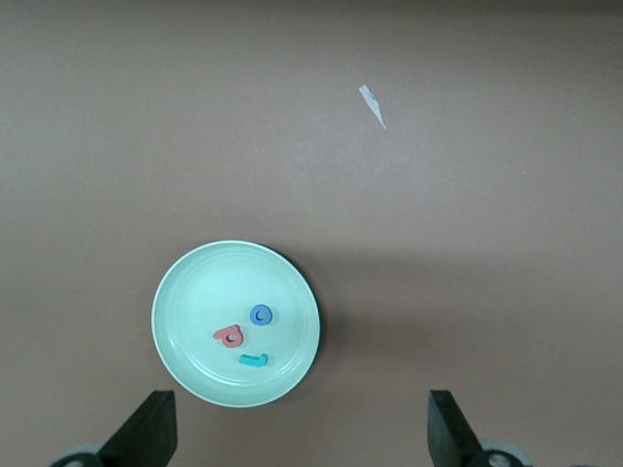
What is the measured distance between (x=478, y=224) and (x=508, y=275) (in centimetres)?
6.8

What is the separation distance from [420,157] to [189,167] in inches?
10.54

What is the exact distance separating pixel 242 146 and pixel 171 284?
182 mm

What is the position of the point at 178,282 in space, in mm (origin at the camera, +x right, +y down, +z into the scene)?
(-157, 58, 514)

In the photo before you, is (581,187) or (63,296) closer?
(581,187)

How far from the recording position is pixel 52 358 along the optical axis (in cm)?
55.8

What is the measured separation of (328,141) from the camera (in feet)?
1.599

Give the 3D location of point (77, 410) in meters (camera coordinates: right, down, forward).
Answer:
(-0.302, 0.229, 0.561)

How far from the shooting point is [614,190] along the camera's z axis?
1.484 ft

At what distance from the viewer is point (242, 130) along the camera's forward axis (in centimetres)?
49.9

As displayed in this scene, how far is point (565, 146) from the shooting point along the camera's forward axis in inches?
17.91

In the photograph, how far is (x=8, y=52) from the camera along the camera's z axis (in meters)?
0.526

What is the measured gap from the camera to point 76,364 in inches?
21.84

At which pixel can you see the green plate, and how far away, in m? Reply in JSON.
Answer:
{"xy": [183, 349], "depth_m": 0.525}

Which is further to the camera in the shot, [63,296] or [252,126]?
[63,296]

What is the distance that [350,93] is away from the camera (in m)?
0.479

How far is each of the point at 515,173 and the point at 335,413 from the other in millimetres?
351

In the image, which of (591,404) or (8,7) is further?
(8,7)
